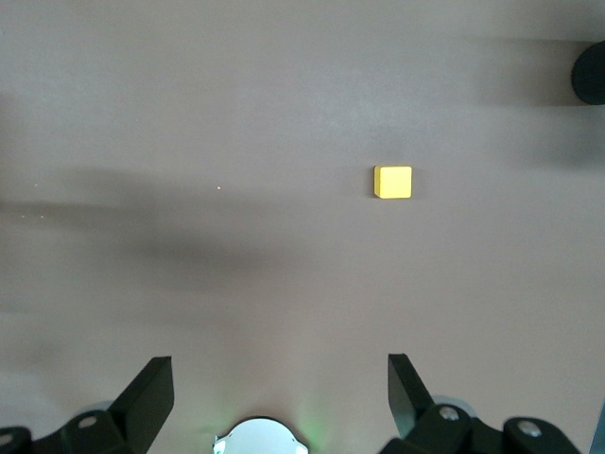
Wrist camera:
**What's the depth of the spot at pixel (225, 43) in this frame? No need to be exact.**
around 58 cm

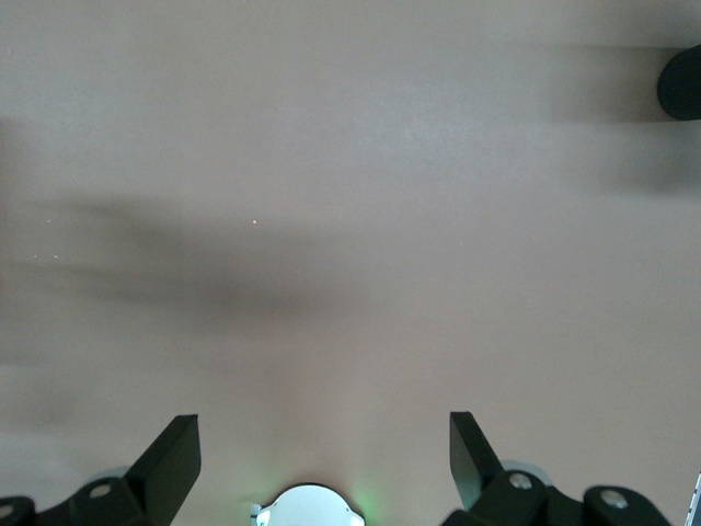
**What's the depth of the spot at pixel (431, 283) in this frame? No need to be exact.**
around 66 cm

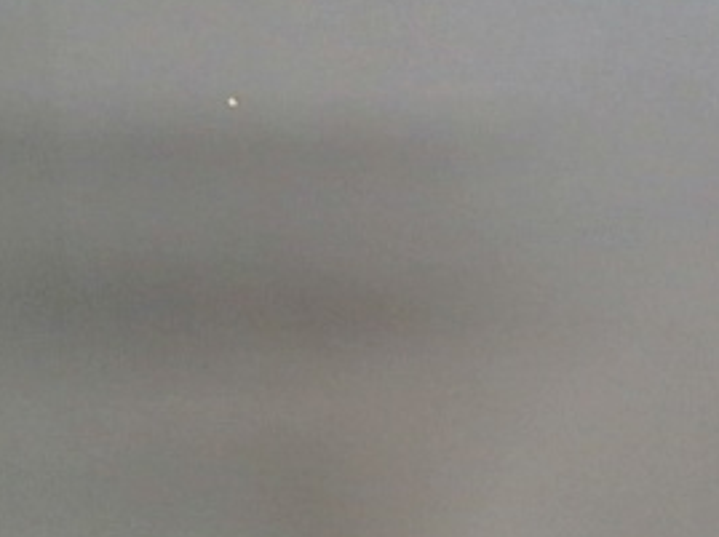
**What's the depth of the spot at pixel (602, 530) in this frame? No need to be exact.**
around 69 cm

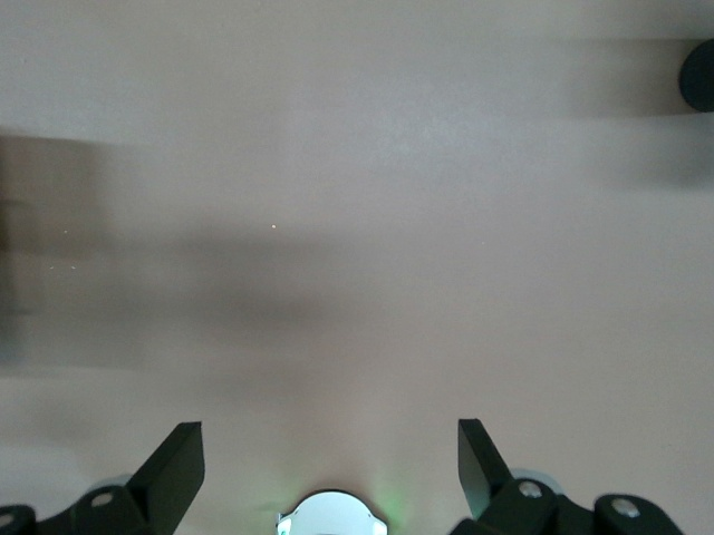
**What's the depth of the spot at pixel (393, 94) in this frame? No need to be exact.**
around 60 cm

